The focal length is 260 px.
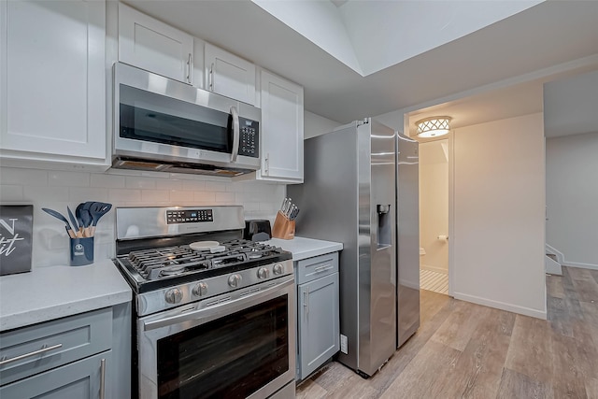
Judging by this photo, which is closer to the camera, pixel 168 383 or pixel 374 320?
pixel 168 383

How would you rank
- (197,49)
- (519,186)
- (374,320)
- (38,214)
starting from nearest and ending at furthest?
(38,214), (197,49), (374,320), (519,186)

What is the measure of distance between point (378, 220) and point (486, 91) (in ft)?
4.72

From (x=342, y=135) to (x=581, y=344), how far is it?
107 inches

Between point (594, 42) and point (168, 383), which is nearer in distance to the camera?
point (168, 383)

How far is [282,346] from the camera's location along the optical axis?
58.5 inches

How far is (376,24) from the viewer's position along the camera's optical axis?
185 cm

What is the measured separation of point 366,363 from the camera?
70.9 inches

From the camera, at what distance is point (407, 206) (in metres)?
2.25

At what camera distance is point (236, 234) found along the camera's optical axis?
6.57ft

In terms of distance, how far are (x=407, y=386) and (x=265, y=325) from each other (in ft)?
3.66

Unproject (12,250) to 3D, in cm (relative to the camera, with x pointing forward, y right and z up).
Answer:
(119, -133, -24)

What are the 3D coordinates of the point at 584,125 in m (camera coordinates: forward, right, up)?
(4.20, 4.67, 1.21)

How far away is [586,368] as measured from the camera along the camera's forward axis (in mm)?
1878

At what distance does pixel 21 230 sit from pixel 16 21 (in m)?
0.90

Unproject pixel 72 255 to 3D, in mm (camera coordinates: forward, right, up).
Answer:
(1311, -1158, -286)

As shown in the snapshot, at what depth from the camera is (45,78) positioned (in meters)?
1.08

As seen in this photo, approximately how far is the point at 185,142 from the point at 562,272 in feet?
20.2

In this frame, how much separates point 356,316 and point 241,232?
3.48 feet

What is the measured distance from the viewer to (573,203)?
487 centimetres

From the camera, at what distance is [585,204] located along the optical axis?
15.6 ft

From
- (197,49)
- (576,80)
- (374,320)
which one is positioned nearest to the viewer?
(197,49)

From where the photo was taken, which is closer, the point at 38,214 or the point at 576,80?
the point at 38,214
